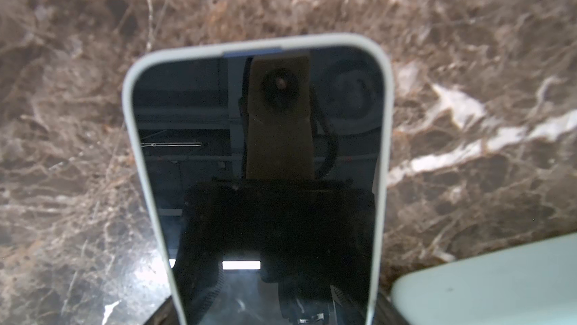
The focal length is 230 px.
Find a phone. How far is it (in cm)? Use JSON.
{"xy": [259, 124], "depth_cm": 7.3}
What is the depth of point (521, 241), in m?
0.09
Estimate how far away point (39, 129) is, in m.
0.07
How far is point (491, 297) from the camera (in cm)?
7.3
